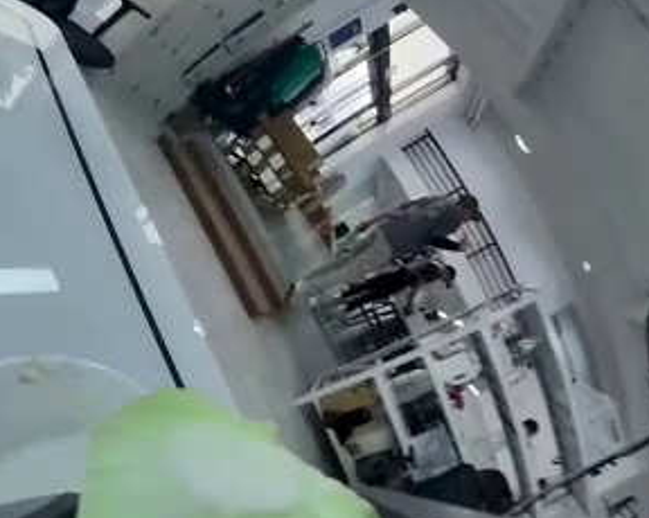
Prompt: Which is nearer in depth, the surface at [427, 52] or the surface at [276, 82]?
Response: surface at [276, 82]

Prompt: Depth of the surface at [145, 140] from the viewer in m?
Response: 2.49

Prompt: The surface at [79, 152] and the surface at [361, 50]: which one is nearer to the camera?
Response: surface at [79, 152]

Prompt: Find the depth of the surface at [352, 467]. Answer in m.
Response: 2.41

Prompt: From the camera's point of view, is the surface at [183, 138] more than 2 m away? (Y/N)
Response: Y

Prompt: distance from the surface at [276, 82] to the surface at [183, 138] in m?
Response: 1.17

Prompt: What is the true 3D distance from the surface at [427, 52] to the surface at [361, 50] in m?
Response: 1.21

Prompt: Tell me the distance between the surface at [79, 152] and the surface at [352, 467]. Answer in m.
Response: 2.81

